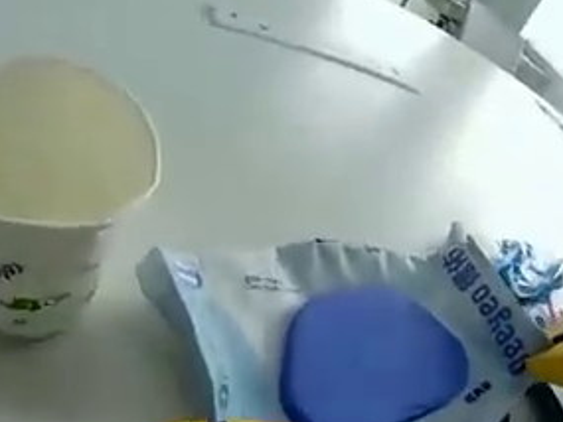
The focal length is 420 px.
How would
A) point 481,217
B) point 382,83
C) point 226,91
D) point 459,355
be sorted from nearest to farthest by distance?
1. point 459,355
2. point 226,91
3. point 481,217
4. point 382,83

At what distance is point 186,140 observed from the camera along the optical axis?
0.783 ft

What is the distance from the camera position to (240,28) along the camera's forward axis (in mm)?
394

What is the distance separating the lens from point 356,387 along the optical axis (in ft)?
0.529

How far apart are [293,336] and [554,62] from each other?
295.5cm

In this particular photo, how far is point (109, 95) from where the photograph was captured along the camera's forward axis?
112mm

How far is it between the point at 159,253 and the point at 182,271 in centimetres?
1.2

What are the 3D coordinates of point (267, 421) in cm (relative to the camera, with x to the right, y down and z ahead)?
(-0.3, 7.7, 13.9)

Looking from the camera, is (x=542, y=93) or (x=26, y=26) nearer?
(x=26, y=26)

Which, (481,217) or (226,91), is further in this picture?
(481,217)

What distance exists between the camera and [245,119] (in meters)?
0.281

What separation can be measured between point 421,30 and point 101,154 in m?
0.982

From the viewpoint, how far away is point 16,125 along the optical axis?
4.16 inches

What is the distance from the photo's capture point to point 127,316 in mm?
151

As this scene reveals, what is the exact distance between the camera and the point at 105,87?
11.2cm

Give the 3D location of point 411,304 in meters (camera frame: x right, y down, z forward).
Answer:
(0.070, 0.048, 0.210)

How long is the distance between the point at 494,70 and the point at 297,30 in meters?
0.960

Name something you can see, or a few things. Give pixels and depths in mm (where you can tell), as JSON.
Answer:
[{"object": "paper cup", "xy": [32, 196]}, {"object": "round white table", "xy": [228, 144], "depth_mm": 253}]
